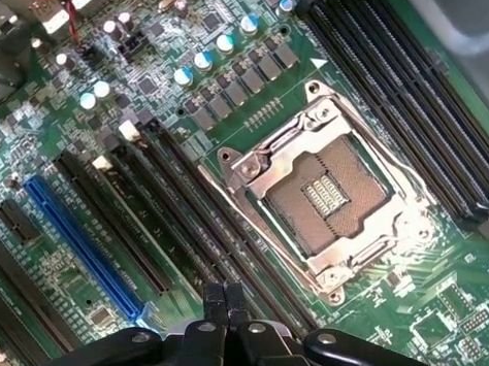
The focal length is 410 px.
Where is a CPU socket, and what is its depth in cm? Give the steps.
Pixel: (327, 200)
Opposite edges: (275, 131), (381, 256)
Size in the image = sqrt((381 - 275)^2 + (256 - 131)^2) = 164 px
True size ≈ 8.3 cm
Depth = focal length * true size / size in the image = 410 * 8.3 / 164 = 20.8 cm
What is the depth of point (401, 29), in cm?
20.0
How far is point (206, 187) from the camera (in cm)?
20.7
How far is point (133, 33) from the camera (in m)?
0.20
